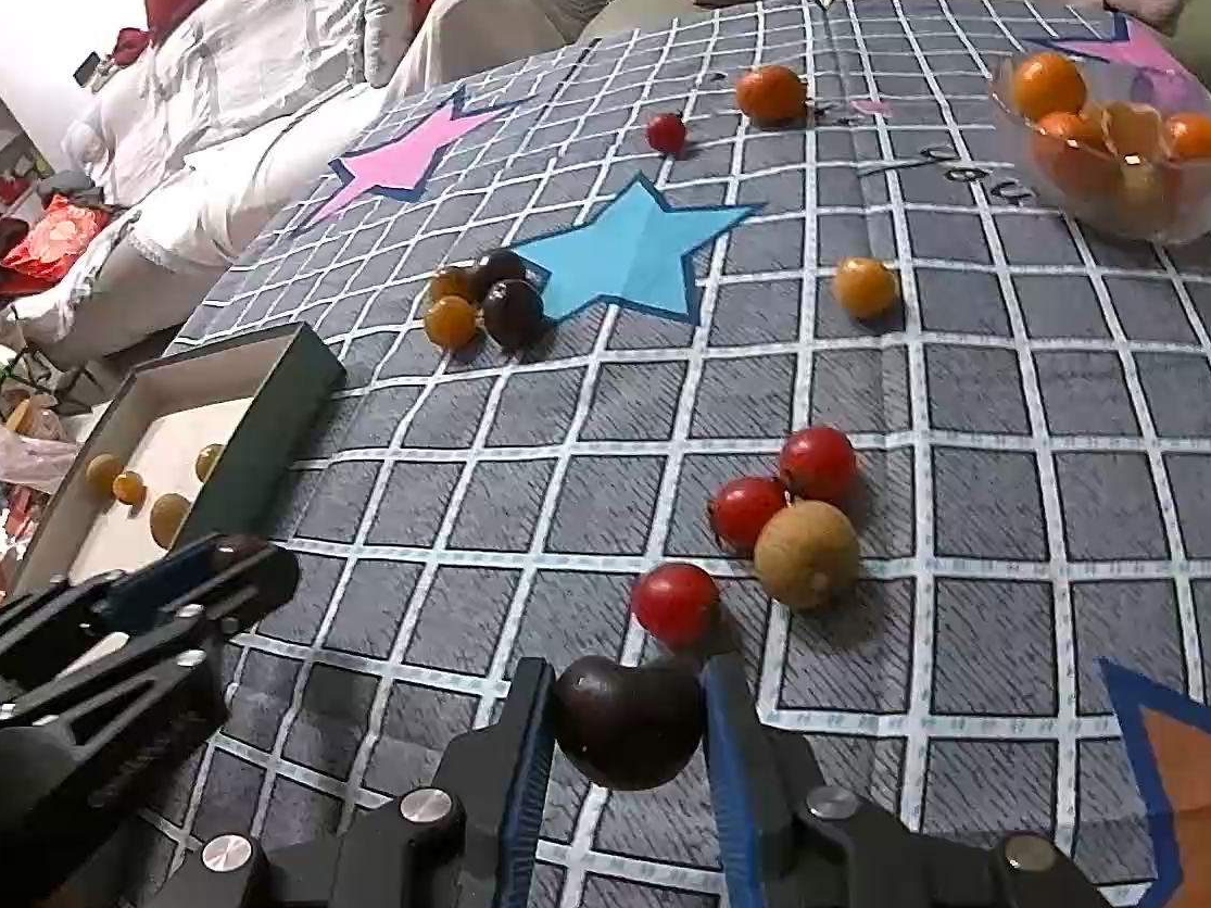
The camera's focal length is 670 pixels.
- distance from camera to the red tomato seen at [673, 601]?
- 16.5 cm from the camera.
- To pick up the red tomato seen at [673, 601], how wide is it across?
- I'd say 2.1 cm.
